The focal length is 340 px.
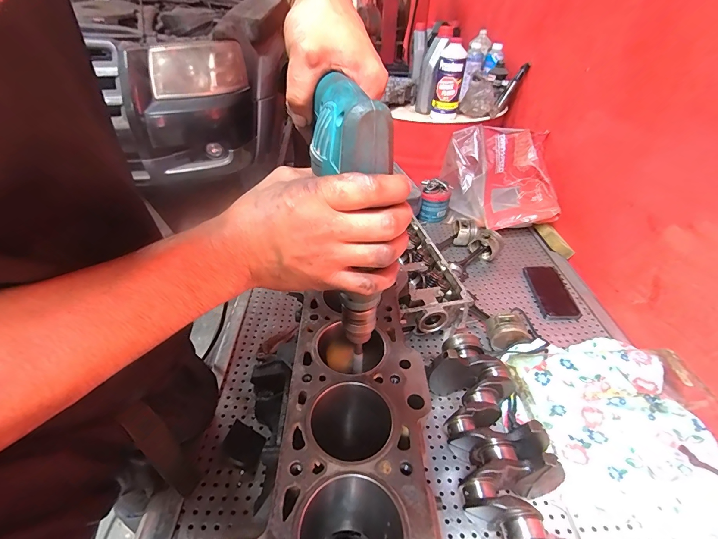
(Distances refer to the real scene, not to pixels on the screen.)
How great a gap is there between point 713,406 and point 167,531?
81.6 cm

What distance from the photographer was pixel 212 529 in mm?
434

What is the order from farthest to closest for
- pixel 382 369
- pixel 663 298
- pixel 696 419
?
1. pixel 663 298
2. pixel 696 419
3. pixel 382 369

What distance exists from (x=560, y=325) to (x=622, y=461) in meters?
0.275

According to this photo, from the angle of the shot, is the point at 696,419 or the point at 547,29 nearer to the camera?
the point at 696,419

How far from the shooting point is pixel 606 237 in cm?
79.9

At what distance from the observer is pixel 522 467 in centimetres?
42.4

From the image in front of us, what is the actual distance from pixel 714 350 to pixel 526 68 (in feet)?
3.099

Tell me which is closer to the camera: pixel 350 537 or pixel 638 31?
pixel 350 537

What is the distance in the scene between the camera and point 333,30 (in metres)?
0.238

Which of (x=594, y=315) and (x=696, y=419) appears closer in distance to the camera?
(x=696, y=419)

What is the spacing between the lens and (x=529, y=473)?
1.378 ft

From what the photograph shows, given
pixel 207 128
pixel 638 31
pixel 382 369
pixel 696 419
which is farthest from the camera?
pixel 207 128

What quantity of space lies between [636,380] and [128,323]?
743 mm

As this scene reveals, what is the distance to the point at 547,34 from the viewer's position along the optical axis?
1030 mm

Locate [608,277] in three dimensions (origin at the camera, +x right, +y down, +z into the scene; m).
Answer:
(0.576, 0.017, 0.779)

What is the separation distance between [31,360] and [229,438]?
16.01 inches

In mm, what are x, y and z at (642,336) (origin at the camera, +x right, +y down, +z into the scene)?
(572, 135, 681)

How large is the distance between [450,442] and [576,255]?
66.5 centimetres

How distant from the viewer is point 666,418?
0.533 meters

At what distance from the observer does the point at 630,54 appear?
2.414ft

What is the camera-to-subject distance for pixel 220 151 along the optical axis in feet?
5.120

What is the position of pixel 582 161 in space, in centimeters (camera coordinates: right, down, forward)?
(59.5, -28.8, 90.1)
